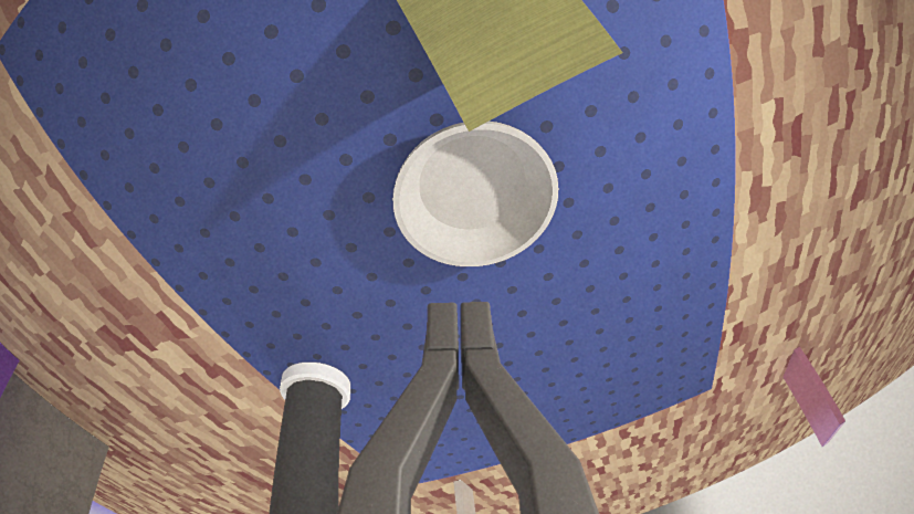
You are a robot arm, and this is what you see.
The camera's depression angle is 51 degrees.
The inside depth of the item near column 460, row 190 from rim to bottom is 27 mm.
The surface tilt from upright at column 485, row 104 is 40 degrees.
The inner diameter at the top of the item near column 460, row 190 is 123 mm.
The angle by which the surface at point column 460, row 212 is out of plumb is 90 degrees.
